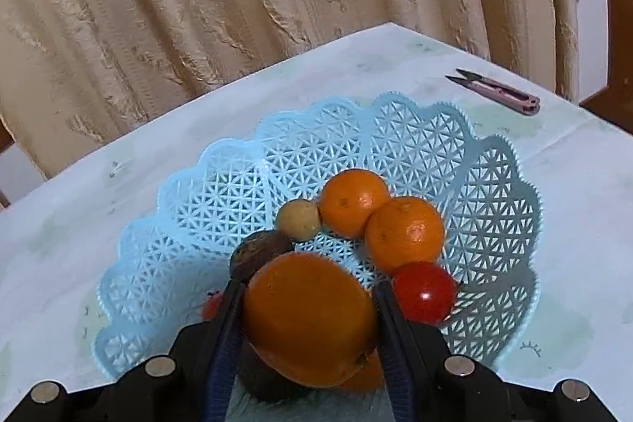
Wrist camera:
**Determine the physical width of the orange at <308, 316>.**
3.9 centimetres

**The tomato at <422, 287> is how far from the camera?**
15.5 centimetres

